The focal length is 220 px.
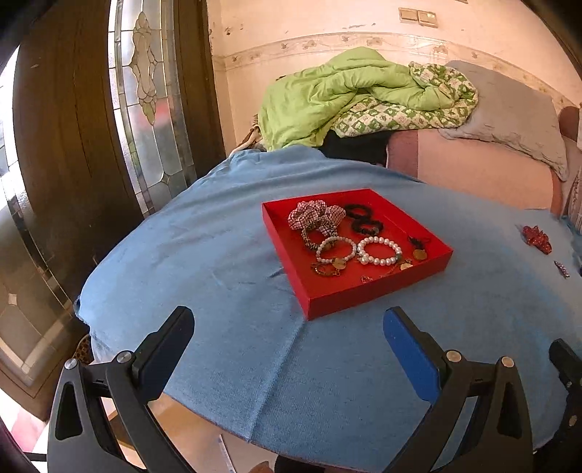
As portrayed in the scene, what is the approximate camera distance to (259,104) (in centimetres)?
101.6

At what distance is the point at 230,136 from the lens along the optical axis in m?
1.15

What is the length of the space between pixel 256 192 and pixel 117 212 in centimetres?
60.5

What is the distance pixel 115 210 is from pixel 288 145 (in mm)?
697

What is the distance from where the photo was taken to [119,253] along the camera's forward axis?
35.9cm

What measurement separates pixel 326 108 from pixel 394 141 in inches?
10.07

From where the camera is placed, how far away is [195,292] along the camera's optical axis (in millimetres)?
275

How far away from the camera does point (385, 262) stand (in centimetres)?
29.6

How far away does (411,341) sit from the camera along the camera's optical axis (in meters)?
0.08

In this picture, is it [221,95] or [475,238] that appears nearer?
[475,238]

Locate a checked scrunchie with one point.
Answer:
(315, 215)

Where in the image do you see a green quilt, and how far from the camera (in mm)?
(346, 91), 634 mm

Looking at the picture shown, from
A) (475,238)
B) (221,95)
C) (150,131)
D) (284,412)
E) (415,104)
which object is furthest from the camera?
(221,95)

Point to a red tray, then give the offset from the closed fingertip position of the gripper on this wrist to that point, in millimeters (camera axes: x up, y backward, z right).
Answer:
(327, 297), offset (-20, -90, 39)

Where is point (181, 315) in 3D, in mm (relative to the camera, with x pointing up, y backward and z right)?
(-34, -92, -50)

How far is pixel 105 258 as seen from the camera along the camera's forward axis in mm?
365

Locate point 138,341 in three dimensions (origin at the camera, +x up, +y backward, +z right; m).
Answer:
(-0.123, -0.212, -0.188)

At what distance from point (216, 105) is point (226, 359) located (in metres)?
1.22

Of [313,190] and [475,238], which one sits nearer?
[475,238]

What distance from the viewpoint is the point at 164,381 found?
0.07 meters
